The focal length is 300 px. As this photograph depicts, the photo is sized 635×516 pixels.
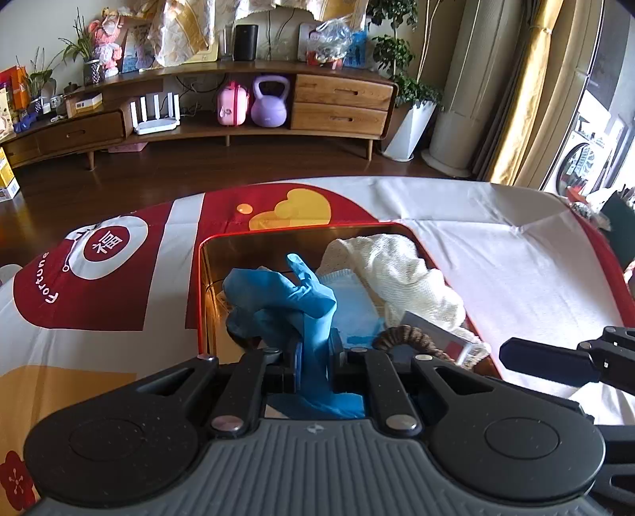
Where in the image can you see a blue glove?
(286, 296)

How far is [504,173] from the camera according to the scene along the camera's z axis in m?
1.367

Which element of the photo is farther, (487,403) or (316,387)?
(316,387)

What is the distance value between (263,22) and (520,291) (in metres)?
1.634

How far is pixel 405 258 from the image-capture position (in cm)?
20.3

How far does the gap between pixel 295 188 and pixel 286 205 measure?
0.042m

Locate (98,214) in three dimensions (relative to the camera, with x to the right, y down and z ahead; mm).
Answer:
(-912, -211, 1004)

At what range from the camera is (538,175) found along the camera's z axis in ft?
4.380

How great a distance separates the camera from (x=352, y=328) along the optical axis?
0.559 ft

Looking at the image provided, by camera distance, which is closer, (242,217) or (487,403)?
(487,403)

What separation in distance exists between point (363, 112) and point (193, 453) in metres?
1.537

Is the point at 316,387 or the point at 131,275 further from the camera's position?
the point at 131,275

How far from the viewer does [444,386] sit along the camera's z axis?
71mm

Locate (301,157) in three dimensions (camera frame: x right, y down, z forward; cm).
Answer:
(-6.3, -54.5, 145.7)

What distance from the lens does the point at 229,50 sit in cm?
120.3

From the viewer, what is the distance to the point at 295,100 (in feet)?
4.040

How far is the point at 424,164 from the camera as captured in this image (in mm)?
1650

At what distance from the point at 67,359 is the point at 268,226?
0.806 feet
